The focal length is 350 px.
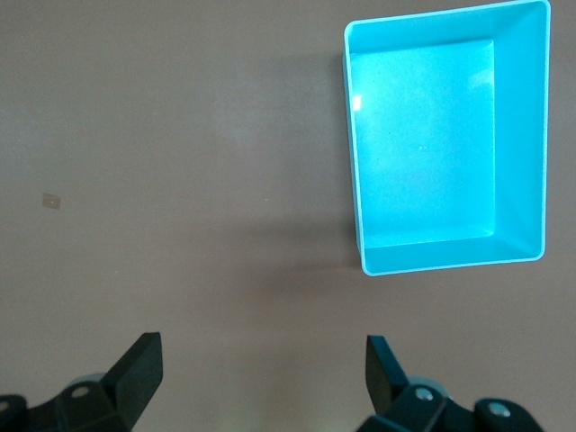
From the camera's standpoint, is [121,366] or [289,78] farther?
[289,78]

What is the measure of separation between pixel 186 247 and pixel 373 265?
29.4 centimetres

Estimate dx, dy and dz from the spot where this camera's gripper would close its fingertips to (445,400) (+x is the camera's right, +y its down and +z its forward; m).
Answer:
(0.057, -0.005, -0.061)

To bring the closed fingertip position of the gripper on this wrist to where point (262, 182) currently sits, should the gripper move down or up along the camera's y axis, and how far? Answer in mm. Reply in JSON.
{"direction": "up", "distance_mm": 114}

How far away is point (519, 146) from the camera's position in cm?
47.3

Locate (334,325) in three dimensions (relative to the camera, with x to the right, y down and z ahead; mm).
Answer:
(73, 180, 579)

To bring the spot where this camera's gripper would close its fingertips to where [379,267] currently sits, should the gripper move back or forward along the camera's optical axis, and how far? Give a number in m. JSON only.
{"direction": "forward", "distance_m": 0.310}

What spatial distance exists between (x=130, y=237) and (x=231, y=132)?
236 millimetres

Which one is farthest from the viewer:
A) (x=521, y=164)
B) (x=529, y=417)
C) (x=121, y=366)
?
(x=521, y=164)

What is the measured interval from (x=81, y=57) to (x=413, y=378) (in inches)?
28.85

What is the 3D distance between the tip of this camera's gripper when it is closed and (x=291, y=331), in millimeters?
439

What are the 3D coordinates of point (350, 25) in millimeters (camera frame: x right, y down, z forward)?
(70, -222, 400)

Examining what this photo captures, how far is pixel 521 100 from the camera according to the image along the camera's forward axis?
1.509 feet

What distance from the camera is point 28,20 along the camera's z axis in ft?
1.675

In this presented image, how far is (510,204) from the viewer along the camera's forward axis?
50.5 centimetres

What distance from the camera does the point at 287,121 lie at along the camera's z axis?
0.527 metres

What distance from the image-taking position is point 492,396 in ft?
1.948

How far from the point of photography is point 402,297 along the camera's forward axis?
56.8 cm

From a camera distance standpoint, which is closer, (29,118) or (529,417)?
(529,417)

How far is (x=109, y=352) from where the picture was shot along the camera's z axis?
59.7cm

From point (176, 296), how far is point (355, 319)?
0.299m

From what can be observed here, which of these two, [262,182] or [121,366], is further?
[262,182]

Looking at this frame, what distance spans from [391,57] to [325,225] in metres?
0.269

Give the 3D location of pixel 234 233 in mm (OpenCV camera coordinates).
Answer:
(-89, 26, 557)

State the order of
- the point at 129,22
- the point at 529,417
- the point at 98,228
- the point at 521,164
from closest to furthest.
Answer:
the point at 529,417
the point at 521,164
the point at 129,22
the point at 98,228

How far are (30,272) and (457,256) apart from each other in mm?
675

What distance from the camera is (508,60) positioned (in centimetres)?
47.5
